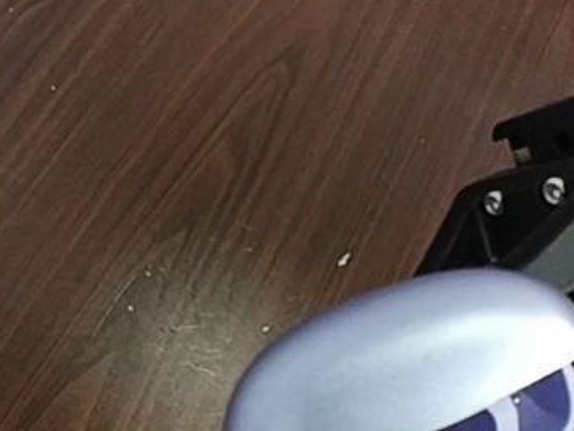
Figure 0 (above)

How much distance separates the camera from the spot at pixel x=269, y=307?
It's roughly 31.5 cm from the lens.
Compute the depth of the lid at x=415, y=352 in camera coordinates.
Depth: 7.6 cm.
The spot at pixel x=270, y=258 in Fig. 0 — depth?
The spot at pixel x=270, y=258 in Fig. 0 sits about 32.7 cm away.
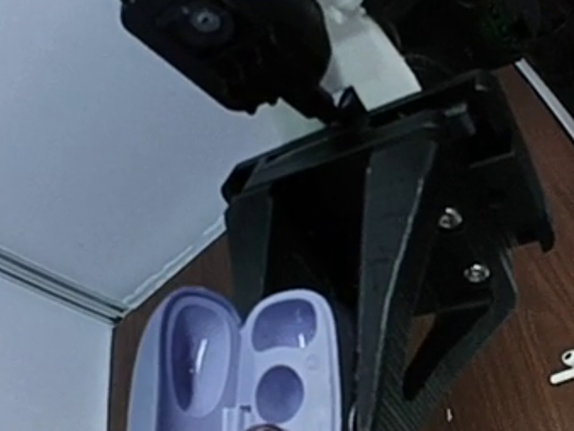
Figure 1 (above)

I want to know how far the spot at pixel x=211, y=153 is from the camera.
Depth: 74.8 cm.
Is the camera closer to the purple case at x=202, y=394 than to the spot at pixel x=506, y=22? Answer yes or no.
yes
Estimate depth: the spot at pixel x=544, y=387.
That's 35.3 cm.
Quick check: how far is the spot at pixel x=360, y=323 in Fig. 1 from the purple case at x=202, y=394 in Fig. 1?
roughly 4.0 cm
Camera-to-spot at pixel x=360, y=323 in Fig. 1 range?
It's about 12.5 cm away.
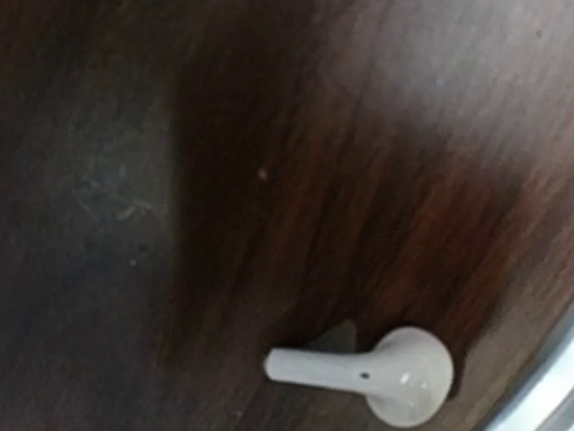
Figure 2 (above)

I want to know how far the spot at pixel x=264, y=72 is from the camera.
Approximately 8.0 cm.
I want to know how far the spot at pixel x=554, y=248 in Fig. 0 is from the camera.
Looks like 10.5 cm.
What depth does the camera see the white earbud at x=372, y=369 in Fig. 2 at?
Approximately 9.7 cm.
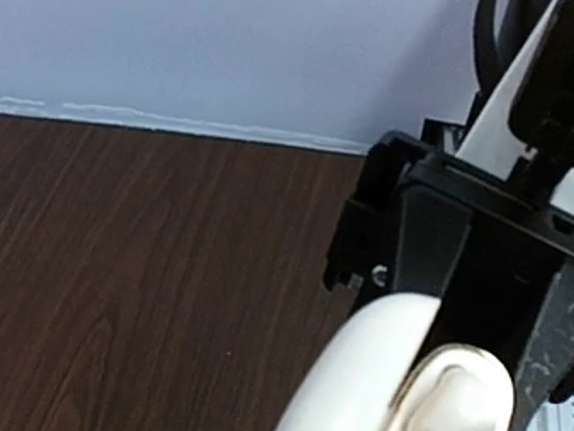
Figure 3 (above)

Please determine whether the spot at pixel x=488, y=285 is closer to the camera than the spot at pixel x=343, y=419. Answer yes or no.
no
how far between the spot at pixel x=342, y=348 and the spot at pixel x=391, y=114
Best guess: 57.8 cm.
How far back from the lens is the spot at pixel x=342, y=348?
Looks like 9.9 cm.
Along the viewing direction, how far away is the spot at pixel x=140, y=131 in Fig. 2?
Roughly 8.5 cm.
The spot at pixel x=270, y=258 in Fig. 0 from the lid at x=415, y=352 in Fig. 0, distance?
I get 25.2 cm.
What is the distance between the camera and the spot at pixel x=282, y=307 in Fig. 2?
Somewhere near 9.7 cm.
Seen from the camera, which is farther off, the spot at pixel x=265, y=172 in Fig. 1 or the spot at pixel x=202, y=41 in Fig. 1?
The spot at pixel x=265, y=172 in Fig. 1 is further.
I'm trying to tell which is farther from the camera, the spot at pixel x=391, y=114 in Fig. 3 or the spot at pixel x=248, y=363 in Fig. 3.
The spot at pixel x=391, y=114 in Fig. 3 sits farther back.
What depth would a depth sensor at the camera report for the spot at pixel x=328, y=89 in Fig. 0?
The camera is 37.9 cm from the spot at pixel x=328, y=89 in Fig. 0.
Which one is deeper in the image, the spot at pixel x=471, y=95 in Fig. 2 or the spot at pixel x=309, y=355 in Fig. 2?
The spot at pixel x=309, y=355 in Fig. 2 is the more distant one.
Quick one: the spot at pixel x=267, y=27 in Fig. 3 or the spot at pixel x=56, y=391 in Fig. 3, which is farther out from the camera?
The spot at pixel x=267, y=27 in Fig. 3, by depth.
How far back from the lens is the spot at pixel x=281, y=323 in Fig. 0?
31.2 cm or so.
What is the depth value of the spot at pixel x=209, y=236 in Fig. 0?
Looks like 32.9 cm.
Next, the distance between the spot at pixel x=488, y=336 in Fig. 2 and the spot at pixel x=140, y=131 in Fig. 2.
Roughly 6.9 cm in a straight line.
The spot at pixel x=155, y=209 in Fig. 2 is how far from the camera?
Depth: 9.1 cm.
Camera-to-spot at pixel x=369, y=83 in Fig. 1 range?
Roughly 17.2 cm from the viewpoint.
